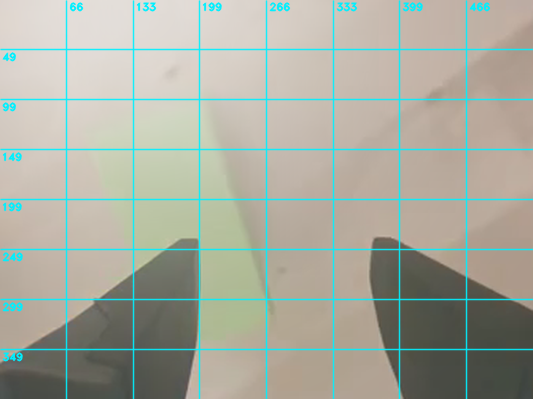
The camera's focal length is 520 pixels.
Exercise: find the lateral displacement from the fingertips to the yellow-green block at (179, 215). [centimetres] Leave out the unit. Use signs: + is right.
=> -2.5
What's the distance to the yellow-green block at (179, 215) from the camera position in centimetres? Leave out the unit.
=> 14.2
